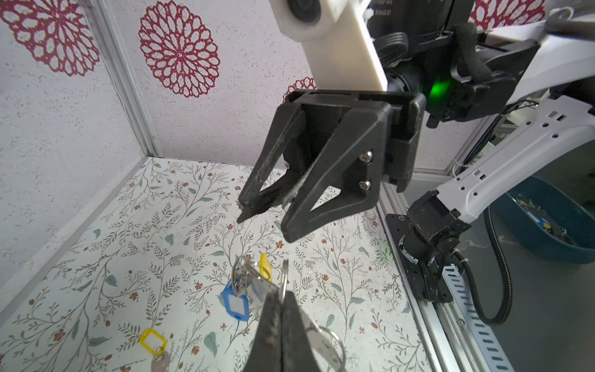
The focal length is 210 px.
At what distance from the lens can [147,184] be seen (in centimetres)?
59.1

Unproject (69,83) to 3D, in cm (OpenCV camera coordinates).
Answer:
(-47.0, -21.3, 46.7)

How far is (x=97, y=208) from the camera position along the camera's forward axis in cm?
52.3

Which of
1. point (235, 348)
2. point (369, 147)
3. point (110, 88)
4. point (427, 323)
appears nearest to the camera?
point (369, 147)

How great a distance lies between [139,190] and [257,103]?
40.0 centimetres

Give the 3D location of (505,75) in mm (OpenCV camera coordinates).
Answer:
(193, -86, 177)

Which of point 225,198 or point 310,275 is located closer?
point 310,275

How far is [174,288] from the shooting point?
1.305ft

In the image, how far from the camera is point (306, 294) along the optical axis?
15.79 inches

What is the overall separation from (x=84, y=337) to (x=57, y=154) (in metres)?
0.360

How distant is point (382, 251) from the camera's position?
477 millimetres

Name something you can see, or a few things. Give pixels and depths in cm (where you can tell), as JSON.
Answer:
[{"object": "yellow tag", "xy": [153, 340], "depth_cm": 33.9}, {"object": "blue key tag", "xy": [236, 306]}, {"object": "blue bin", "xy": [547, 225]}]

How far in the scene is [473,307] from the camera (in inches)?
15.87

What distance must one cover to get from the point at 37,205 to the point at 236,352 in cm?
48.5

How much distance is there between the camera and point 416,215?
40.5 cm

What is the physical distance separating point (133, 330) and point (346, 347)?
1.160 feet

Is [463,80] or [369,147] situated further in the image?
[463,80]

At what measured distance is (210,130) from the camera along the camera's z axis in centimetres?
68.4
